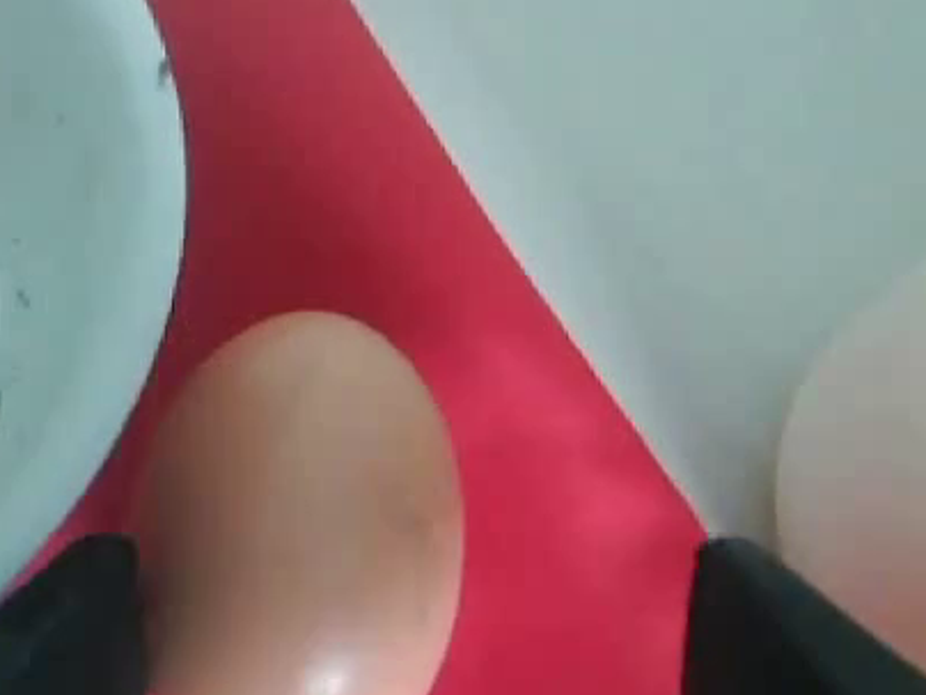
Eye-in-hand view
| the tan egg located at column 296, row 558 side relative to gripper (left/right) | left |
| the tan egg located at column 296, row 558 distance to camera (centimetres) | 11.9 |
